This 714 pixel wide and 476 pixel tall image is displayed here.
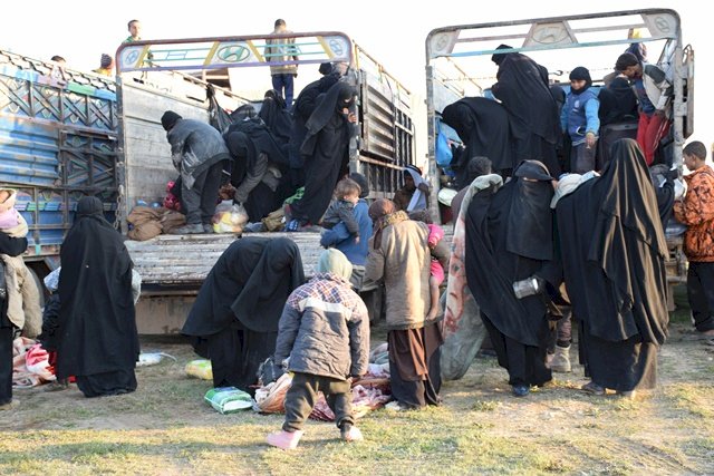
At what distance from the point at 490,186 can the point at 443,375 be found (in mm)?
1320

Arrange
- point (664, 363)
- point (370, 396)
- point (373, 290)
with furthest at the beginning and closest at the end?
point (373, 290) > point (664, 363) > point (370, 396)

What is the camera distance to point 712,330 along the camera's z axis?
7.78 m

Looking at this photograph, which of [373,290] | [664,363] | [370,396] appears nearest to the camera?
[370,396]

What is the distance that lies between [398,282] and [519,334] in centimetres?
89

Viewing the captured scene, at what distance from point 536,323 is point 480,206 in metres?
0.85

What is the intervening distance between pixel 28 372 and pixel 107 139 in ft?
14.2

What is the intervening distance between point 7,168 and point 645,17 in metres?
6.16

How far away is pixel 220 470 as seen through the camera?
4363 millimetres

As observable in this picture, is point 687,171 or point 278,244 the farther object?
point 687,171

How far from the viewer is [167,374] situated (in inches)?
285

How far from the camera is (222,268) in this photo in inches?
244

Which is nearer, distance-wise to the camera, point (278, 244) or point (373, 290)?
point (278, 244)

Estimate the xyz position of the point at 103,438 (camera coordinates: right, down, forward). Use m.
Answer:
(-1.40, 1.11, 5.04)

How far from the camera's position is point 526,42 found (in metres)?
8.05

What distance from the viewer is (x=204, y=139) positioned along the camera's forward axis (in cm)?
873

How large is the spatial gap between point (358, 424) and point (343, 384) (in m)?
0.57

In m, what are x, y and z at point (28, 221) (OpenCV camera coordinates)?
(-3.35, -0.17, 9.30)

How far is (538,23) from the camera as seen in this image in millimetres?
7969

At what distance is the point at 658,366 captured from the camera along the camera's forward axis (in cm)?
666

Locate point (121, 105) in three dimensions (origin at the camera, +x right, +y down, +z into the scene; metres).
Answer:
(-2.35, -1.32, 9.09)

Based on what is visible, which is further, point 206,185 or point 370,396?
point 206,185

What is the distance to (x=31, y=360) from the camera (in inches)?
280
